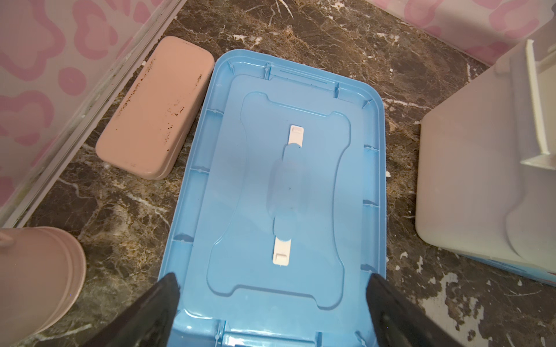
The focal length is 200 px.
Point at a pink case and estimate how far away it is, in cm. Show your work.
Pixel: (156, 105)
Opposite edges: (127, 171), (187, 41)
Apparent size = √((187 − 127)² + (171 − 41)²) = 143 px
True size ≈ 16.3 cm
Depth = focal length × true size ÷ apparent size = 200 × 16.3 ÷ 143 = 22.8 cm
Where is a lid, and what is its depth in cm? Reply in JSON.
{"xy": [225, 180], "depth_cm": 23.6}
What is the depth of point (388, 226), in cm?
26.1
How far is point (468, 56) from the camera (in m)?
0.364
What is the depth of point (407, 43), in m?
0.348
